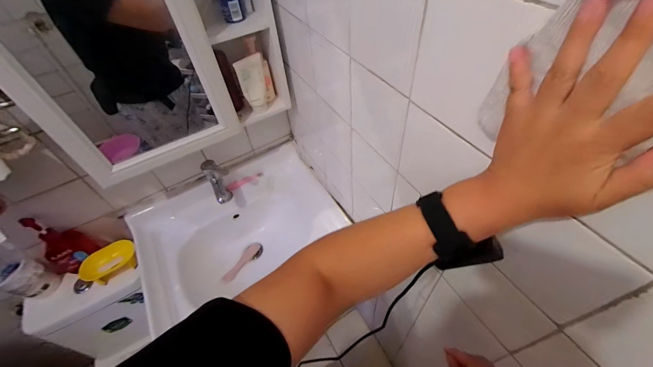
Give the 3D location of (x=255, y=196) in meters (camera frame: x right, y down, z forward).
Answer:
(-0.264, 0.049, 1.095)

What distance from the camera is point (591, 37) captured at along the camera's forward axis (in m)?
0.201

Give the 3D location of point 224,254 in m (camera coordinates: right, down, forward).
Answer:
(-0.370, 0.256, 1.061)

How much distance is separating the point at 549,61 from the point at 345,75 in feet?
1.220

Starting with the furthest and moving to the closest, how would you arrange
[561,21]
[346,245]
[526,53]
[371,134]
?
[371,134]
[346,245]
[526,53]
[561,21]

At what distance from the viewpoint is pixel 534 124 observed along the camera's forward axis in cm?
23.3

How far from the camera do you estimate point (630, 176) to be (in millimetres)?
201

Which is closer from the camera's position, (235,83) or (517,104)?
(517,104)

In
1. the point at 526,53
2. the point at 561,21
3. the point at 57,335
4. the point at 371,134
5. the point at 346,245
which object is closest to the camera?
the point at 561,21

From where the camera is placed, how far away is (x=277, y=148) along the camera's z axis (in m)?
1.115

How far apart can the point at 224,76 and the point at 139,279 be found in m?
0.737

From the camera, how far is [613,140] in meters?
0.200

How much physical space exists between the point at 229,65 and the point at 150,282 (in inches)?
29.61

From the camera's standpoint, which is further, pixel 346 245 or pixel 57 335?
pixel 57 335

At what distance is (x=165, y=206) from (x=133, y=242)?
5.79 inches

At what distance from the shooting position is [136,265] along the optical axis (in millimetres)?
969

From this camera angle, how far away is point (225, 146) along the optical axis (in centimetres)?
100.6

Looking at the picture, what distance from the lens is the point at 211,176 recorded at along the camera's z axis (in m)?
0.950

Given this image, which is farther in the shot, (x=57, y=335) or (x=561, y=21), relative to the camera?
(x=57, y=335)

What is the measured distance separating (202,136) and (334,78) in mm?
398

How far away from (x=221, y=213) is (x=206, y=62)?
54.4cm

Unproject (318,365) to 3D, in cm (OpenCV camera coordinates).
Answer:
(-4.0, 86.1, 138.5)

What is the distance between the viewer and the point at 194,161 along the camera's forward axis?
38.51 inches
